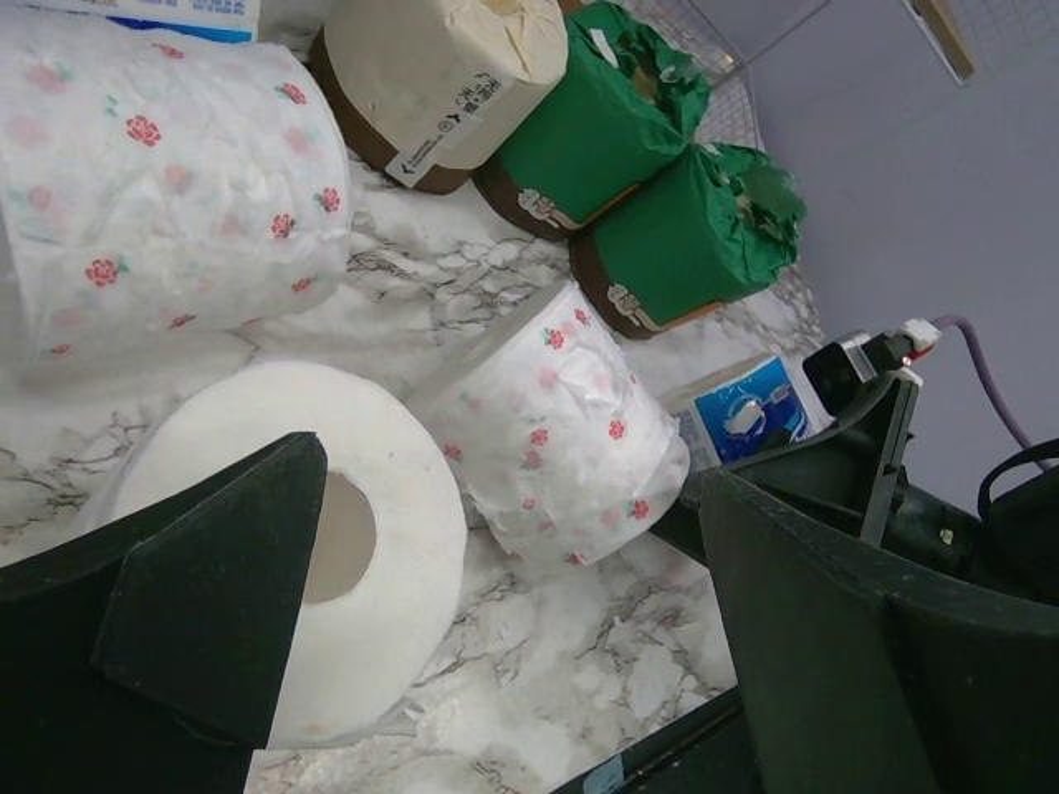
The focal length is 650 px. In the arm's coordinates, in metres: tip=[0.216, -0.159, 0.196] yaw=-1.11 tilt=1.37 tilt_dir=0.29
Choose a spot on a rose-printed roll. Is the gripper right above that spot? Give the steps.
Rose-printed roll: pixel (174, 166)
Going straight down, the gripper lands at: (360, 541)
Error right in the image ≈ -0.076 m
Error up in the image ≈ 0.110 m
Image right, in the arm's axes = (cos(yaw), sin(yaw)) = (cos(-1.11), sin(-1.11)) = (0.445, -0.896)
Image up, in the arm's axes = (-sin(yaw), cos(yaw)) = (0.896, 0.445)
Move = error right × image right + error up × image up = -0.076 × (0.445, -0.896) + 0.110 × (0.896, 0.445) = (0.065, 0.117) m
Goal = tip + move = (0.216, -0.159) + (0.065, 0.117) = (0.281, -0.042) m
Distance to move = √(0.065² + 0.117²) = 0.134 m
Lined up (within 0.02 m)? 0.134 ≥ 0.02, so no
